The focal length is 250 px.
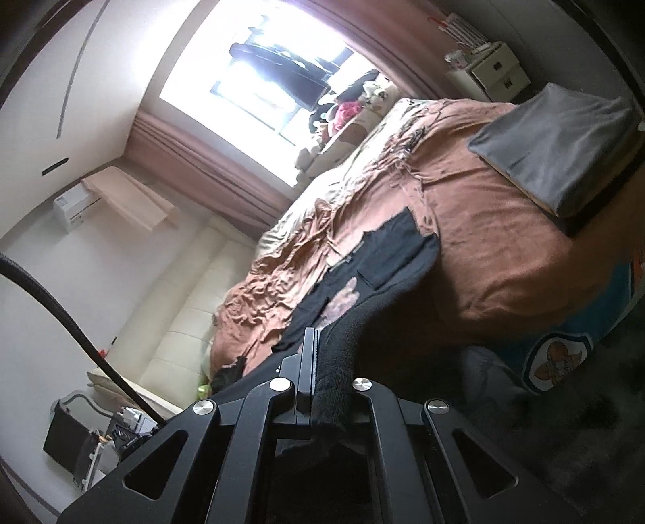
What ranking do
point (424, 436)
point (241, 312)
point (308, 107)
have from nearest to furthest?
1. point (424, 436)
2. point (241, 312)
3. point (308, 107)

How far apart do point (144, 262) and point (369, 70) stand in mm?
2338

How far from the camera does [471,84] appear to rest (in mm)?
1007

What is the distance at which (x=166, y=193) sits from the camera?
204.1cm

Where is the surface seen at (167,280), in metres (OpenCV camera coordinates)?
(-1.108, 0.078, 1.630)

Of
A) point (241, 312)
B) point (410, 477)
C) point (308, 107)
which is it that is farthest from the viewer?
point (308, 107)

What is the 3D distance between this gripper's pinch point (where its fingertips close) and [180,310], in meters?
1.722

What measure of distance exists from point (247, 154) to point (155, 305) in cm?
141.4

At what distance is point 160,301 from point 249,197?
3.782 feet

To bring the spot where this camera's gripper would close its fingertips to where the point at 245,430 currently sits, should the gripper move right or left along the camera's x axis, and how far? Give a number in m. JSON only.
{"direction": "left", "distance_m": 0.022}

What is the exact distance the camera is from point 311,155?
6.126ft

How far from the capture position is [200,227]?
2155 millimetres

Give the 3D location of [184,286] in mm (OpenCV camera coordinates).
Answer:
(-995, 120, 1686)

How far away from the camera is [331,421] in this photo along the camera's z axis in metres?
0.068

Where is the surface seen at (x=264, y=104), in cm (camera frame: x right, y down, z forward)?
(-55.7, -169.3, 215.6)

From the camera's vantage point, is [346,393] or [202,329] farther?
[202,329]

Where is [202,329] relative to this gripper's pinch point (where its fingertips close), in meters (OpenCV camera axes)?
(-0.761, 0.352, 1.369)

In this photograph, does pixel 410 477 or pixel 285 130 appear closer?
pixel 410 477

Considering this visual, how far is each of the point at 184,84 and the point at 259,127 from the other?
95.6 centimetres

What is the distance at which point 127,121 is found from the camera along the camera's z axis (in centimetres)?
152.7

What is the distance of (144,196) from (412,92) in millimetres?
2229

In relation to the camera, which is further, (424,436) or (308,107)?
(308,107)

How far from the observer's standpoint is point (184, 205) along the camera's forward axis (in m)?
2.154

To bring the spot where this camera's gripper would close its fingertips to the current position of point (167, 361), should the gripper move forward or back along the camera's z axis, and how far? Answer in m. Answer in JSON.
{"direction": "forward", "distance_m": 1.120}

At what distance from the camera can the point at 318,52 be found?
5.852 ft

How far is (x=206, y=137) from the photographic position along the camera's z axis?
1.870 m

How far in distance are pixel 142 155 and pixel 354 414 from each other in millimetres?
2736
